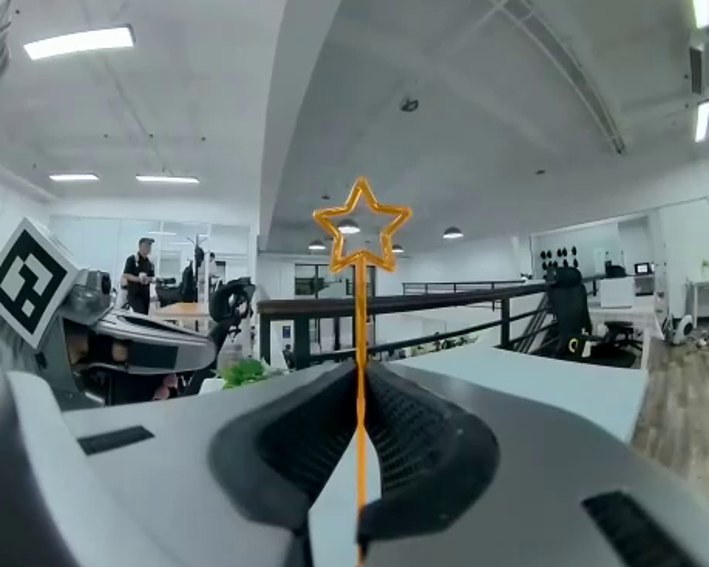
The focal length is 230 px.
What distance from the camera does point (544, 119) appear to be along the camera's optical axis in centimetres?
239.0

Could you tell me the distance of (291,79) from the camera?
924 mm

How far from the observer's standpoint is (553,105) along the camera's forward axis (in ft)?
6.78

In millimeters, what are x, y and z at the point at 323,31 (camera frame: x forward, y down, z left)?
(647, -1049, 153)

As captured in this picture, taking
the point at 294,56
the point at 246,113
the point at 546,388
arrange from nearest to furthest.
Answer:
1. the point at 546,388
2. the point at 294,56
3. the point at 246,113

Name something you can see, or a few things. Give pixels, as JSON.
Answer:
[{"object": "star stick", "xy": [359, 314]}]

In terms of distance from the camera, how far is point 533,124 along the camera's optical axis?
2547 millimetres

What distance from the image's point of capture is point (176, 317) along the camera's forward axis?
1.87m

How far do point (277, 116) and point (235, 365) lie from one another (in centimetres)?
145.8

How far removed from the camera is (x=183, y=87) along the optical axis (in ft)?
6.66

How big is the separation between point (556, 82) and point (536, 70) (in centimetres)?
42.0

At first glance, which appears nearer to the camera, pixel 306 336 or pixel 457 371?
pixel 457 371

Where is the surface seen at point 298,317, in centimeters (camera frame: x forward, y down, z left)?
(94.7, 14.0, 22.5)

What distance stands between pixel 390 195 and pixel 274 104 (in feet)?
15.35

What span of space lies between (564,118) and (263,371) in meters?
4.69

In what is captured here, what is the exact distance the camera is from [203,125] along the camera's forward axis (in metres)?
2.85

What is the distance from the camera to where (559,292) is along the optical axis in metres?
1.49

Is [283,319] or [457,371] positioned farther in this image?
[283,319]
